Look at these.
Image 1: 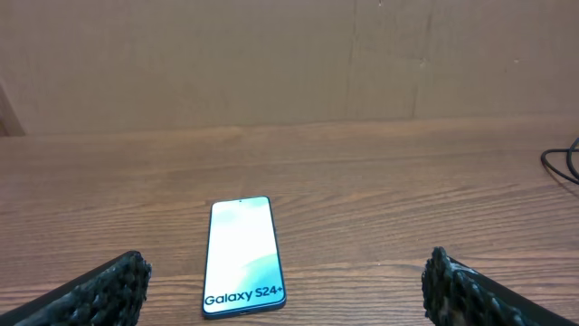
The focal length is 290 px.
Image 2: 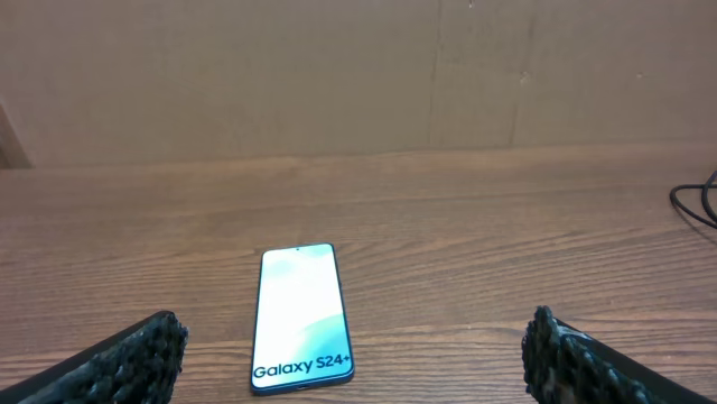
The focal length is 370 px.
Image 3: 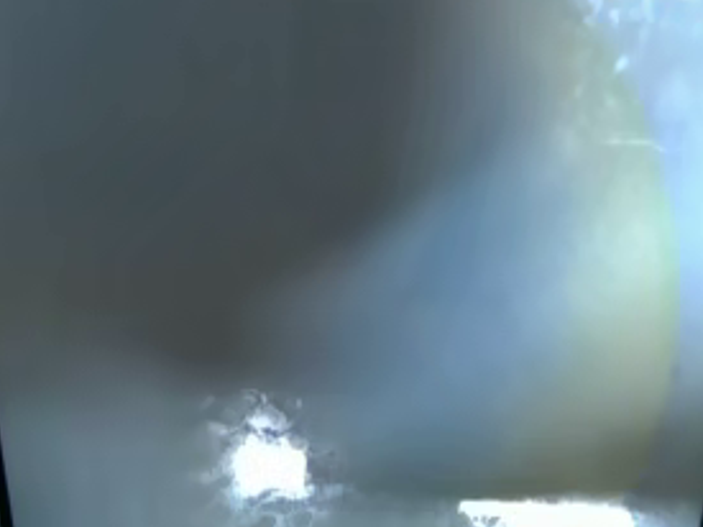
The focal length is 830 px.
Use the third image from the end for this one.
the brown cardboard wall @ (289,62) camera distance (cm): 56.8
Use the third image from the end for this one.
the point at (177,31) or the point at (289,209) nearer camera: point at (289,209)
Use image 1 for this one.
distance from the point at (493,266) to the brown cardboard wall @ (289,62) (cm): 45.4
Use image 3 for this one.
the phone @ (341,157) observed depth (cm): 7.1
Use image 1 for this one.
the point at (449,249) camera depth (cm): 31.6
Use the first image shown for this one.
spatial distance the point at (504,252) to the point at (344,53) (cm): 41.7
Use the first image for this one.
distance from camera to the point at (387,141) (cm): 54.0
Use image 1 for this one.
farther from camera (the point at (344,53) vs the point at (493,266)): point at (344,53)
